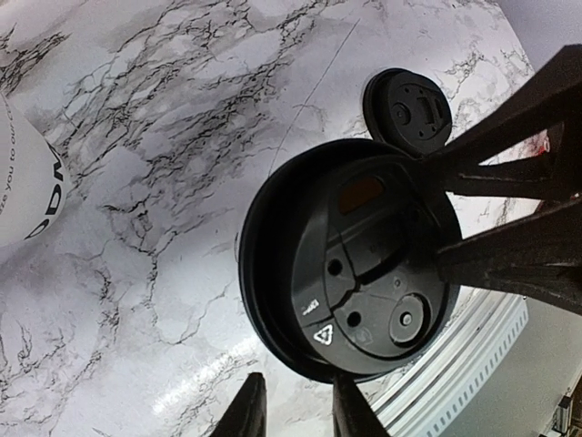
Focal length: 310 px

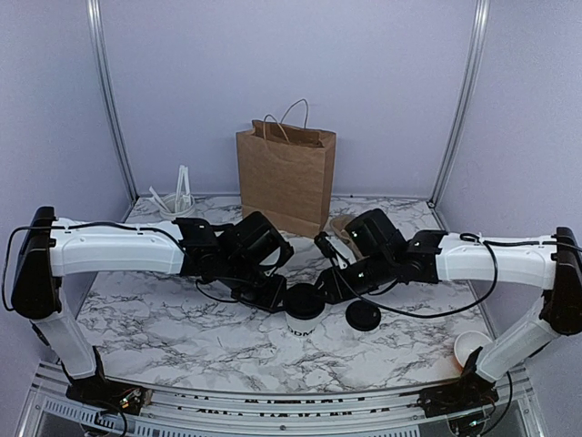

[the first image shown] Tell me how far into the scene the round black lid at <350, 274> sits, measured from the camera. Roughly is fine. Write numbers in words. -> Eighty-eight millimetres
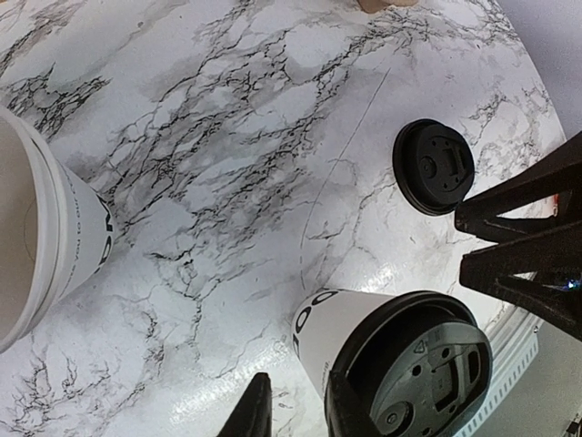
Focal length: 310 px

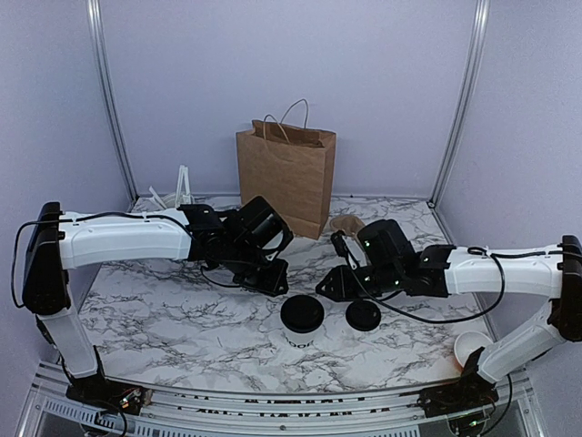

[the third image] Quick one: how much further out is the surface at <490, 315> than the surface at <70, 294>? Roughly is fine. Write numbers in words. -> One hundred eleven millimetres
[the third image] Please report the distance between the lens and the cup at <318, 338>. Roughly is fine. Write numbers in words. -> One hundred fifty-two millimetres
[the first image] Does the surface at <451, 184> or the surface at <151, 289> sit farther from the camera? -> The surface at <151, 289>
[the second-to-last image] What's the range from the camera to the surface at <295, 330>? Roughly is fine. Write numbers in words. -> One hundred ninety-six millimetres
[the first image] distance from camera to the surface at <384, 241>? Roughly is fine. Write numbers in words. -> Ninety-four millimetres
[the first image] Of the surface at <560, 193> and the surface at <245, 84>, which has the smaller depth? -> The surface at <560, 193>
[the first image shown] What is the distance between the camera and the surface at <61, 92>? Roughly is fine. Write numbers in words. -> One hundred fifty-three millimetres
